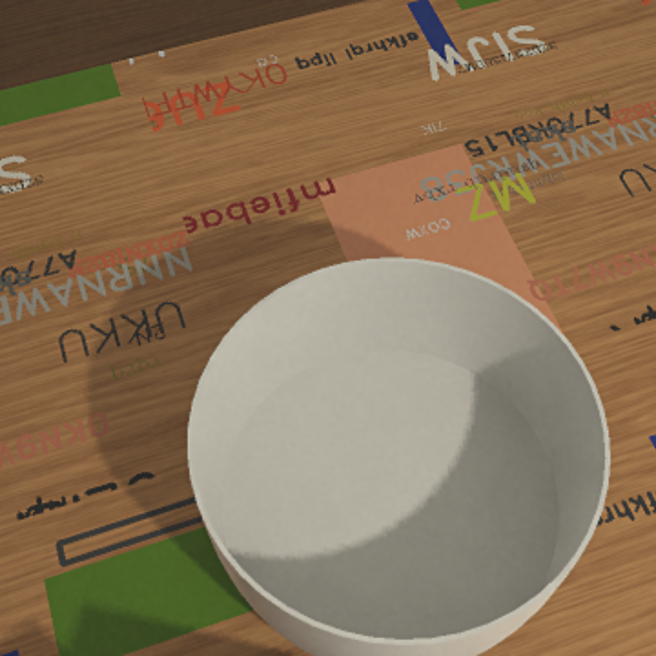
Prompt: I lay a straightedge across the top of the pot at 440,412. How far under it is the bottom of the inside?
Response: 2.9 inches.

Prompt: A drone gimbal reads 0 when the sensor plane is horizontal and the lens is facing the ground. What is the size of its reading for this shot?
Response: 31°.

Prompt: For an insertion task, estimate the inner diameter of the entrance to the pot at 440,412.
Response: 6.7 inches.

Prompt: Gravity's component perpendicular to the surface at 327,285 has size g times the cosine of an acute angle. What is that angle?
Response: 89°.

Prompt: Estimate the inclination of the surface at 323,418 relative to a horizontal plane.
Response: 0°.

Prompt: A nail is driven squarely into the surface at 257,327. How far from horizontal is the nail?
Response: 1°.

